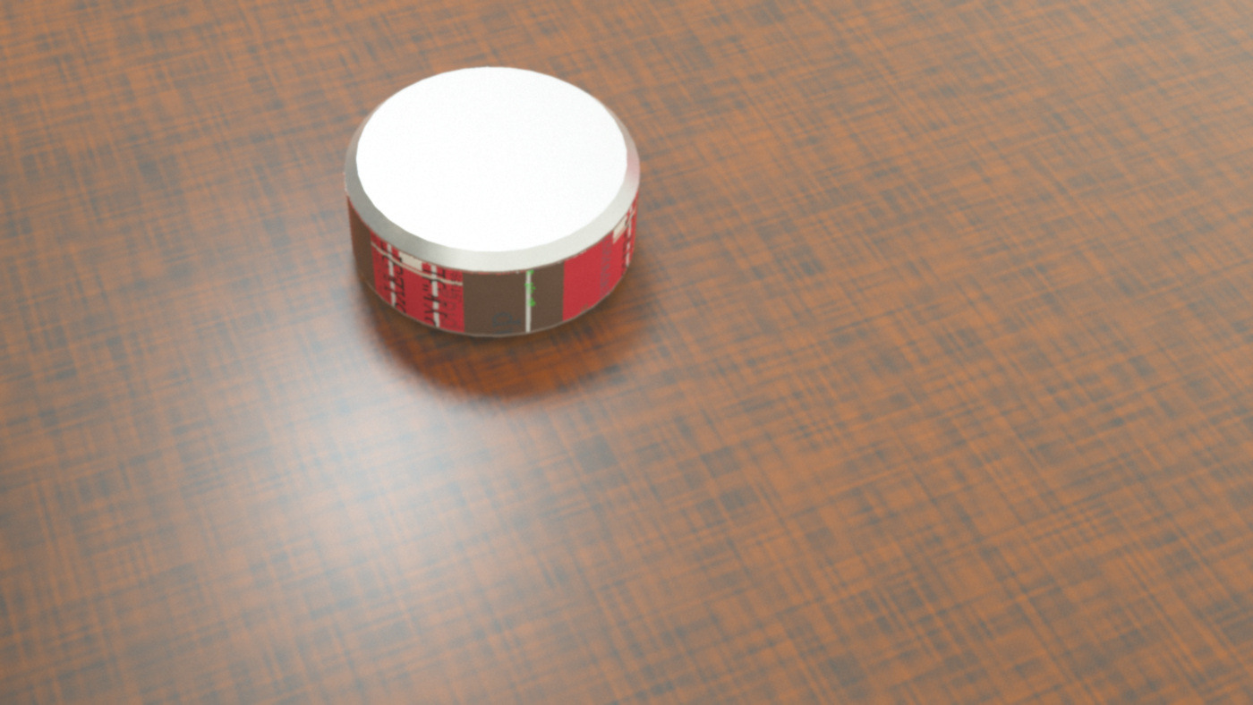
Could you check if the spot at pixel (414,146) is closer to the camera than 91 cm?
yes
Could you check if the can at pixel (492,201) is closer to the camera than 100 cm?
yes
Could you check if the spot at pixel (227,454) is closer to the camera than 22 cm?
no
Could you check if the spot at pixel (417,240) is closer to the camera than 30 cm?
no
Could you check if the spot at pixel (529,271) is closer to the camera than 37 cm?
no
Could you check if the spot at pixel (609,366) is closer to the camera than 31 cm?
no
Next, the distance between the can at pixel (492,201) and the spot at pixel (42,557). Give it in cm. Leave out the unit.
15.2
